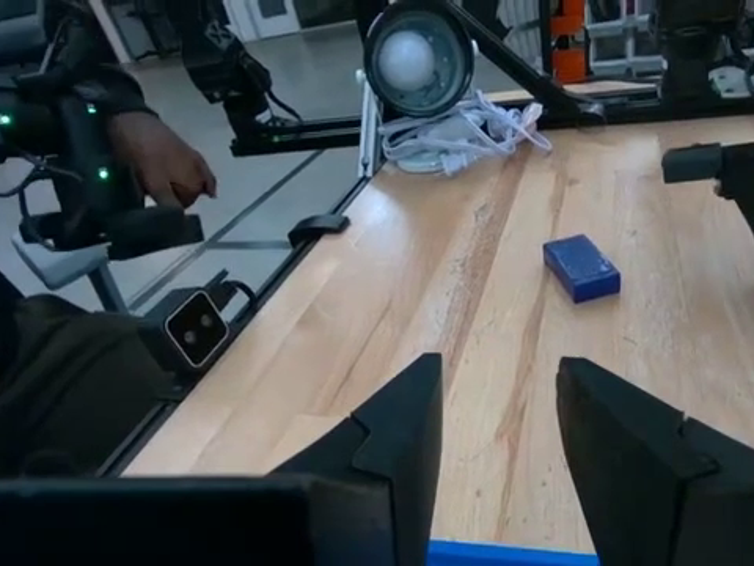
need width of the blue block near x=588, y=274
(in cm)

3.6 centimeters

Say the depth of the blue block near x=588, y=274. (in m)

0.352 meters

